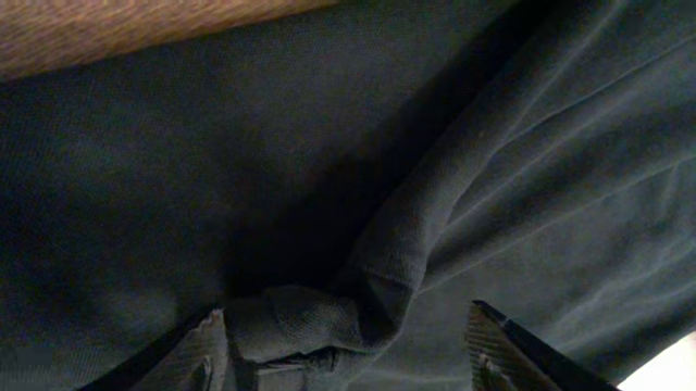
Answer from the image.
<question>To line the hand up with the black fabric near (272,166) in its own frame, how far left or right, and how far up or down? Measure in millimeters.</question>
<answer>Go 25mm left and 29mm up.</answer>
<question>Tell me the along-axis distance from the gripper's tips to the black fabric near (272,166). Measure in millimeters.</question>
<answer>That'd be 39mm.</answer>
